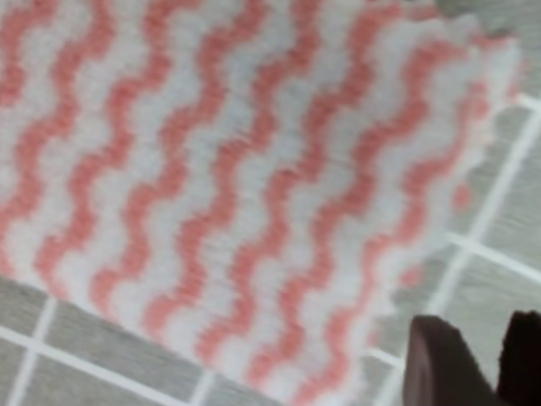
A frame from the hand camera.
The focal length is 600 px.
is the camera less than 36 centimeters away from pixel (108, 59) Yes
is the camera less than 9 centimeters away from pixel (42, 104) No
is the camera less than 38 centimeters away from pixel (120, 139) Yes
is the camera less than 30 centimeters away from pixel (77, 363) Yes
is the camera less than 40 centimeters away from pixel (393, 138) Yes
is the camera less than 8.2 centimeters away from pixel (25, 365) No
